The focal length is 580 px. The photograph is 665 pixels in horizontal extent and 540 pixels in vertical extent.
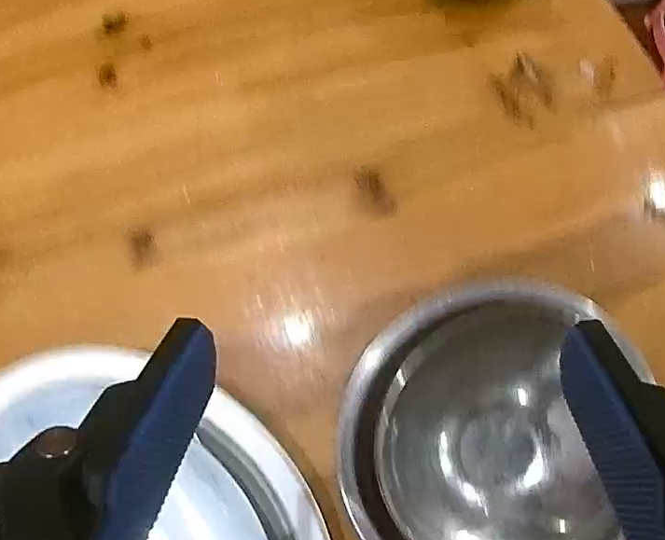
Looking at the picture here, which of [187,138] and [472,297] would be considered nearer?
[472,297]

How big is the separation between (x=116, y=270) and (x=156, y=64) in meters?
0.145

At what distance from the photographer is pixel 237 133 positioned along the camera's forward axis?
1.112 feet

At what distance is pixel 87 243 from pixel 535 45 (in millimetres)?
325

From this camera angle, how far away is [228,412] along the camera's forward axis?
270 millimetres

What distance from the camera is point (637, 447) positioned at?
8.1cm

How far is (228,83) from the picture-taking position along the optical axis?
0.351 m

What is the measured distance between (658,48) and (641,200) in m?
1.086

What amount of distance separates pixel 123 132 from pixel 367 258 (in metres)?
0.173

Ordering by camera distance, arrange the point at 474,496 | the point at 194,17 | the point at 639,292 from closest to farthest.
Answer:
the point at 474,496 < the point at 639,292 < the point at 194,17

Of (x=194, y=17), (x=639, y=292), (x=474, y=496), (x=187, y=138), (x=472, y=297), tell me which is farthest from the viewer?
(x=194, y=17)

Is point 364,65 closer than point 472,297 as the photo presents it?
No

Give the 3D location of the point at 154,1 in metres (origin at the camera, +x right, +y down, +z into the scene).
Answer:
(-0.136, -0.193, 0.376)

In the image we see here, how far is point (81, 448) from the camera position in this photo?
8.3 centimetres

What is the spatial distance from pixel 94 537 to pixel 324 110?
0.307 metres

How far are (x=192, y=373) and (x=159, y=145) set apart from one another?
256mm

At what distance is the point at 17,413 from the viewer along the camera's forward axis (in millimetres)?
255

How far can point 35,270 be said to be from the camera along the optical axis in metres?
0.312

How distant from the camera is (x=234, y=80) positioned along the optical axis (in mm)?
352

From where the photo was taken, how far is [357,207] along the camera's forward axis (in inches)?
12.74

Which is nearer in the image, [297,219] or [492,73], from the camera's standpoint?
[297,219]

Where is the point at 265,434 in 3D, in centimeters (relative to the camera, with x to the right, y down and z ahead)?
(-3.3, 7.9, 26.8)

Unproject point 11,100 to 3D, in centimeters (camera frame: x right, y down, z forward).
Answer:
(-23.2, -11.1, 35.0)
